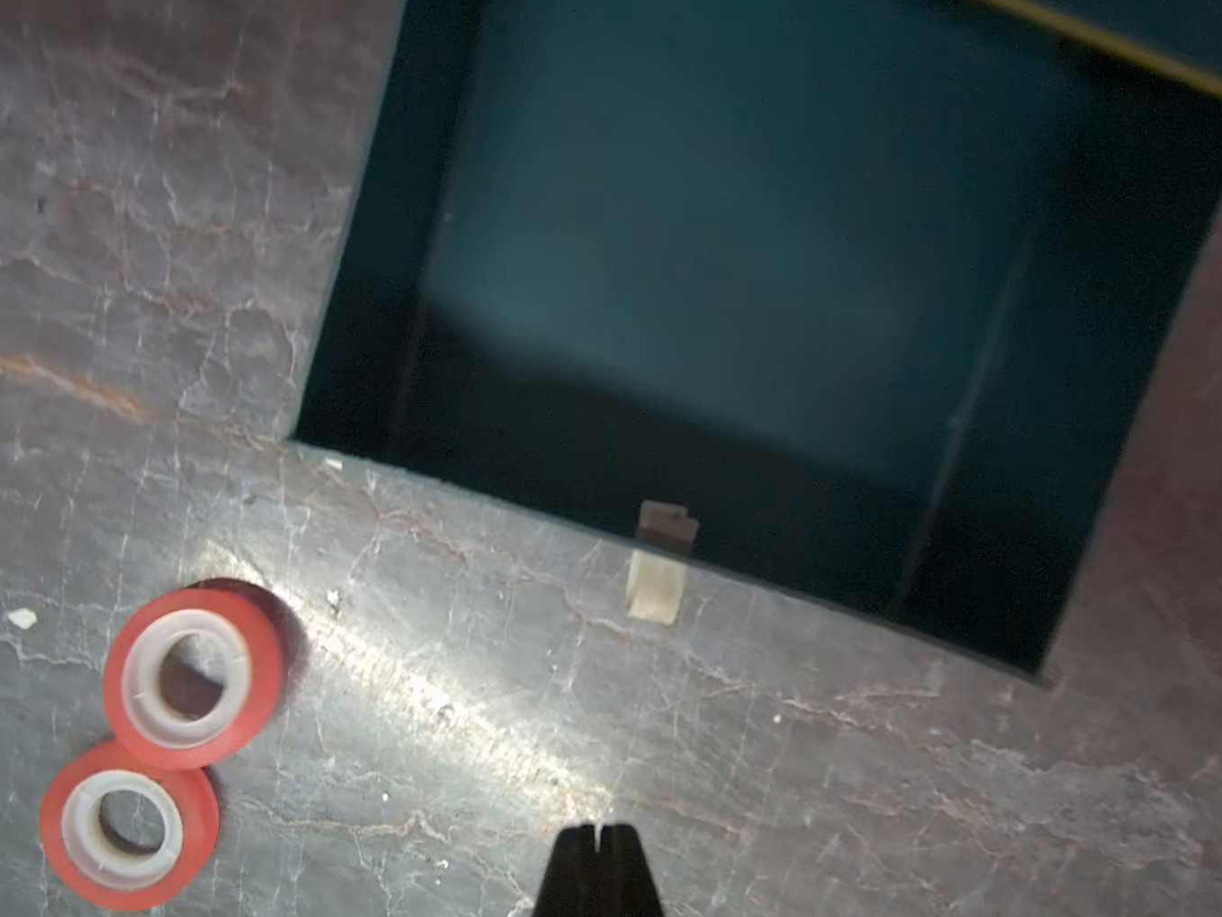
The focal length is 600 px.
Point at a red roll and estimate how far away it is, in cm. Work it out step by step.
Location: (122, 879)
Endpoints: (43, 803), (208, 857)
Apparent span = √((208 - 43)² + (857 - 803)²) = 174 px
True span ≈ 5.6 cm
Depth = focal length · true span / apparent span = 600 · 5.6 / 174 = 19.3 cm
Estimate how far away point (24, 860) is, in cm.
20.9
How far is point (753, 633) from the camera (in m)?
0.206
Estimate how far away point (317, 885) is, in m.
0.213
